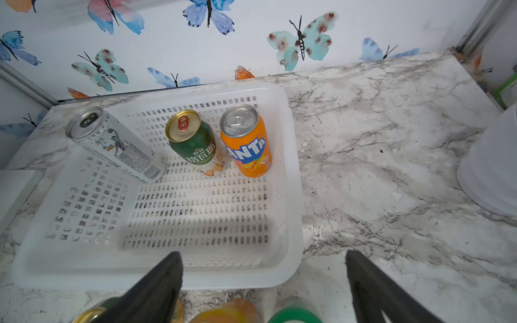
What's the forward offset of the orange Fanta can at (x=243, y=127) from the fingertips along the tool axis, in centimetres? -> 16.7 centimetres
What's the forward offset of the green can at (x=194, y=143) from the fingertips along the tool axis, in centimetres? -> 17.1 centimetres
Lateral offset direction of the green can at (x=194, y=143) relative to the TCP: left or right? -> left
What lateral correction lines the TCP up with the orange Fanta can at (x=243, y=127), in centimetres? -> left: 2.3 centimetres
